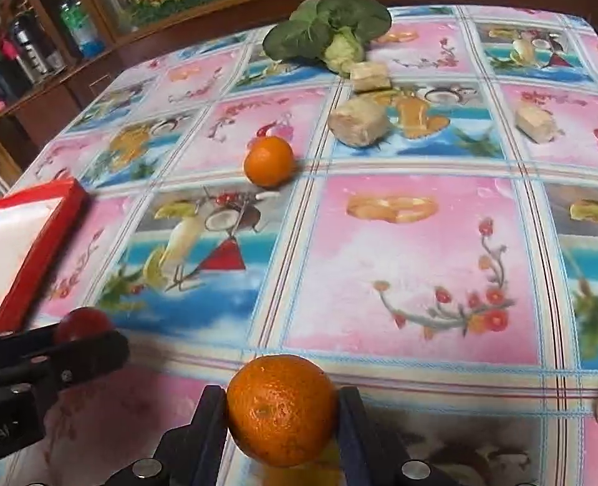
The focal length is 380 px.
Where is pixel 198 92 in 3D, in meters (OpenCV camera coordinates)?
(-0.120, -0.189, 0.438)

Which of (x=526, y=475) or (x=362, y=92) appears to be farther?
(x=362, y=92)

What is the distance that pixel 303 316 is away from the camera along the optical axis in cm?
18.6

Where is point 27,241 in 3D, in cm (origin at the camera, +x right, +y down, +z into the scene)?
(-26.9, -1.1, 31.4)

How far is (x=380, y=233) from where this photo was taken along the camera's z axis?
0.210 metres

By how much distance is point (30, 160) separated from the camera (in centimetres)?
177.7

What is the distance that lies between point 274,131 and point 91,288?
19.0 cm

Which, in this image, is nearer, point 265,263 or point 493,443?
point 493,443

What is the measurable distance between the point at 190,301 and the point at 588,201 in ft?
0.826

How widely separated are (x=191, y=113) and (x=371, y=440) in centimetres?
38.9

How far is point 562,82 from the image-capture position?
290 millimetres

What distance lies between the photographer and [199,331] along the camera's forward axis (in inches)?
7.68

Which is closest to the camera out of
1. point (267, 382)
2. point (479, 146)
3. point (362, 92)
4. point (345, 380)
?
point (267, 382)

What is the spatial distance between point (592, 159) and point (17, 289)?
1.417 ft

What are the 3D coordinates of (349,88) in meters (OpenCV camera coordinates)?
(0.048, -0.147, 0.342)

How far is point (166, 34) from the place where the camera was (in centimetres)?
117.8

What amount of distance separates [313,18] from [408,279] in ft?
1.044

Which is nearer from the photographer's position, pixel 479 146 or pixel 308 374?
pixel 308 374

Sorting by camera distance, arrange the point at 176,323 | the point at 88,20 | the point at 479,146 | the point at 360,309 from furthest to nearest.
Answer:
the point at 88,20, the point at 479,146, the point at 176,323, the point at 360,309

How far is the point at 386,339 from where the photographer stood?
0.548 feet

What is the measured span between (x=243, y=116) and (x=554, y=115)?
0.913 feet

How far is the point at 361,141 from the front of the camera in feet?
0.847

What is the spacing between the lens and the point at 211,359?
0.596ft
